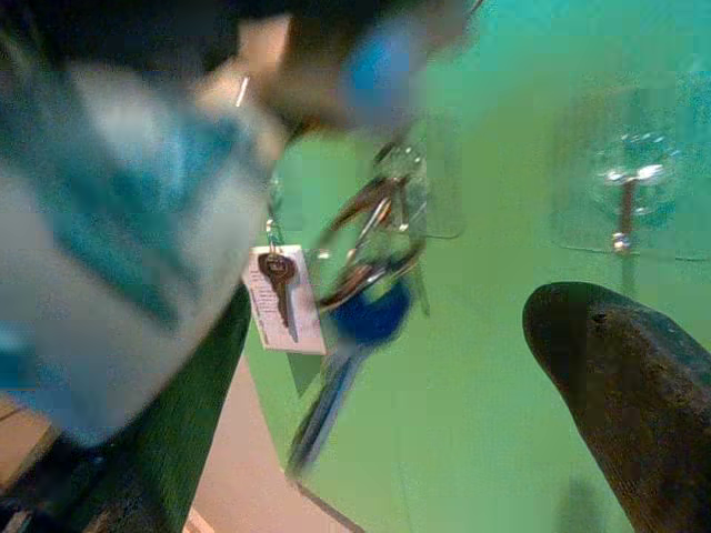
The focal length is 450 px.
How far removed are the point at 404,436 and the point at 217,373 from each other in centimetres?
22.6

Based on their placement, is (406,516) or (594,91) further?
(406,516)

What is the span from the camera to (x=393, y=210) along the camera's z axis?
21.2 centimetres

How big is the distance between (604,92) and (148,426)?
15.0 cm

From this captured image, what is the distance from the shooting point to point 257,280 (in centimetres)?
28.9

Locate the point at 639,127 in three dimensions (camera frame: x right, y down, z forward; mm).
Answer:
(86, -40, 136)

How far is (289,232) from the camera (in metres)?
0.274

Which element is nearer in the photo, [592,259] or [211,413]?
[211,413]

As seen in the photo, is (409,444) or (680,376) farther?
(409,444)

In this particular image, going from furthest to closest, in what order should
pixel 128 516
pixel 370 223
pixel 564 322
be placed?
pixel 370 223 > pixel 564 322 > pixel 128 516

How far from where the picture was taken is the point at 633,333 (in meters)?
0.069

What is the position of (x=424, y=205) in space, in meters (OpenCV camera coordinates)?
(0.030, -0.024, 0.200)

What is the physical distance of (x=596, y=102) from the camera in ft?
0.463

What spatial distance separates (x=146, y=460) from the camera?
2.38 inches

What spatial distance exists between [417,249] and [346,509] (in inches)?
10.91

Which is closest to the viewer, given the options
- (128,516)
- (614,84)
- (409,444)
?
(128,516)

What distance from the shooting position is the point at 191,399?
70 mm

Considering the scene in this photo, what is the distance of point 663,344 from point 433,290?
0.149 m

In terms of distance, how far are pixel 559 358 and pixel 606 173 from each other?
88mm

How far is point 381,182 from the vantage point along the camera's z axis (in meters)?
0.211

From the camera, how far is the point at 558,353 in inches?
3.41

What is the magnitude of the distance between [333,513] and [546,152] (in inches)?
14.71

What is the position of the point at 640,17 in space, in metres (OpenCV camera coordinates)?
(0.080, -0.068, 0.126)
